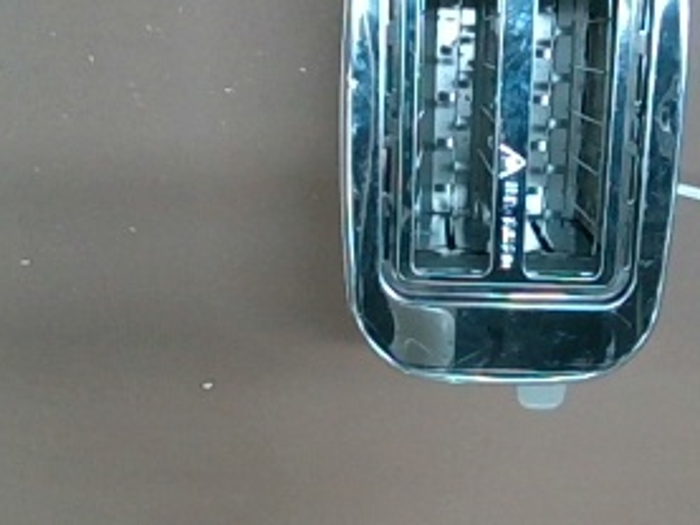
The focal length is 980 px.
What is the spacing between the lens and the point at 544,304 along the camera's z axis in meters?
0.450

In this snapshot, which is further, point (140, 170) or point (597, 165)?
point (140, 170)

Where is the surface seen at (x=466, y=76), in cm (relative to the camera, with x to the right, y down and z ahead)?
(6.4, -10.1, 53.2)

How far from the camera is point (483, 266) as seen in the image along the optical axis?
465 millimetres

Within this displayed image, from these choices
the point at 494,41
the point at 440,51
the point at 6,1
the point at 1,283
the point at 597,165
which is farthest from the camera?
the point at 1,283

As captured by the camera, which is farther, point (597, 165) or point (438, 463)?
point (438, 463)

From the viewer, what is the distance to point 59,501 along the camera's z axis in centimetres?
69.5

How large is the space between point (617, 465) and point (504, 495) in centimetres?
8.1

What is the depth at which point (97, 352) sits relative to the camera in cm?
66.9

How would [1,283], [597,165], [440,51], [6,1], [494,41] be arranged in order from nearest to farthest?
[494,41] < [597,165] < [440,51] < [6,1] < [1,283]

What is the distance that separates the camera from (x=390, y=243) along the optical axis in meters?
0.456

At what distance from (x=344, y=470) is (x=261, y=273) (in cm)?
14.8

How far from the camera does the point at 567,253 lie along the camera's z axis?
0.497 meters

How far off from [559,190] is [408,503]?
260 millimetres

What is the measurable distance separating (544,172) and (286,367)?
22.9 centimetres

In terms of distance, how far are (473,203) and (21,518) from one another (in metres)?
0.398

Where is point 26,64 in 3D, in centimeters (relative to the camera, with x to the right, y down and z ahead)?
(-19.8, -12.2, 63.0)

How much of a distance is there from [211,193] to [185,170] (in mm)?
21

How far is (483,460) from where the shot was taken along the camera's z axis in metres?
0.663

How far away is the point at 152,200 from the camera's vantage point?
2.108ft

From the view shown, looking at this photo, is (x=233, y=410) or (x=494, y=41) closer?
(x=494, y=41)

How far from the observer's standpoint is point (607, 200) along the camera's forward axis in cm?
44.4

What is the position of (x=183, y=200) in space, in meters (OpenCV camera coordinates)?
(-0.104, -0.039, 0.641)
